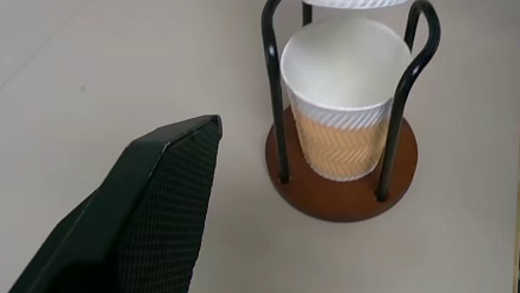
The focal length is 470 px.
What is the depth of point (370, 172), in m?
0.312
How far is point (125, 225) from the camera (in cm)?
6.2
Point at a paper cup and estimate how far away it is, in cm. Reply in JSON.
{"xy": [344, 64], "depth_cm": 27.1}
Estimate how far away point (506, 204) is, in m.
0.308
